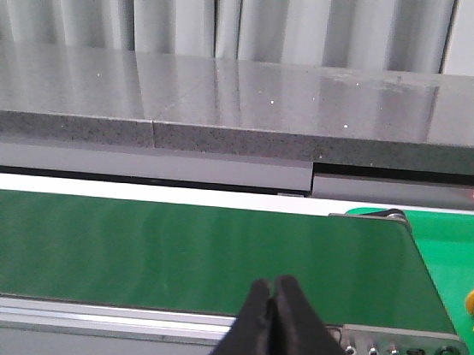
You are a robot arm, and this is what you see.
Determine the left-right offset of the bright green tray seen at (471, 251) from the fingertips.
Options: left: 22.4 centimeters | right: 22.4 centimeters
right: 22.4 centimeters

How much farther forward along the gripper's pointing direction is the bright green tray seen at (471, 251) than the fingertips?
Options: 71.9 centimeters | 33.8 centimeters | 15.8 centimeters | 153.2 centimeters
33.8 centimeters

